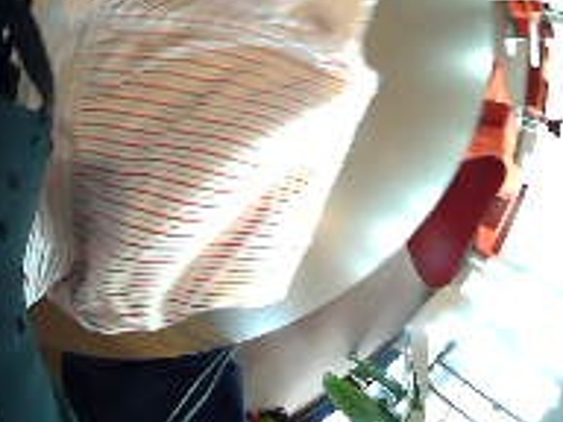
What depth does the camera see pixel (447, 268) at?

55.6cm

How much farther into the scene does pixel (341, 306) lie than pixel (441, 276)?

79.4cm

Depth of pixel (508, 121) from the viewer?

77.9cm

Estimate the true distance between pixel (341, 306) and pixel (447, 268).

92.4cm

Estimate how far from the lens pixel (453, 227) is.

55.8cm

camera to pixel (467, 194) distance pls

54.7cm

